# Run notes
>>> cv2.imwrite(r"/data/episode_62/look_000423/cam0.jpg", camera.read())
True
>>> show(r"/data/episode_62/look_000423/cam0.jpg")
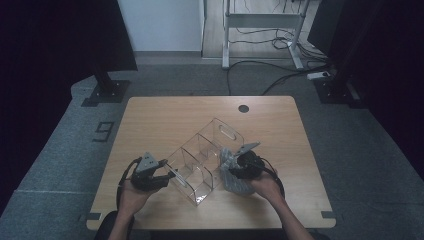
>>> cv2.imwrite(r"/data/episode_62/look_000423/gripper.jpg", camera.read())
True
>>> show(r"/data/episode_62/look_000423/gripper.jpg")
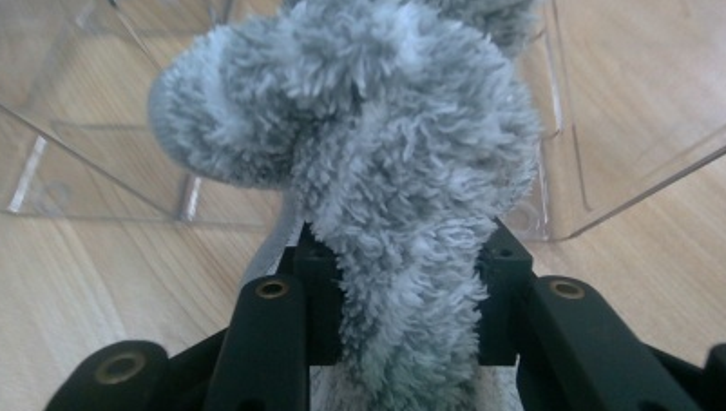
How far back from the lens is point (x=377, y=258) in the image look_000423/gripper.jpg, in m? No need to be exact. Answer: around 0.07m
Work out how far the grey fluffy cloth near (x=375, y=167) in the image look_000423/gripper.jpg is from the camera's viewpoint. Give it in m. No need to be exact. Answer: around 0.07m
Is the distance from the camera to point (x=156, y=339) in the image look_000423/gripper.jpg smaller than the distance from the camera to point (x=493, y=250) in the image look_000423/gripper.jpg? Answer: no
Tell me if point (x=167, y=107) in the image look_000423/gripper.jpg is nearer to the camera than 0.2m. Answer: yes
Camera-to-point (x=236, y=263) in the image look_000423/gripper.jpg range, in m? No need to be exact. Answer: around 0.16m
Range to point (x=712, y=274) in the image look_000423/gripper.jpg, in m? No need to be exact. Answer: around 0.15m
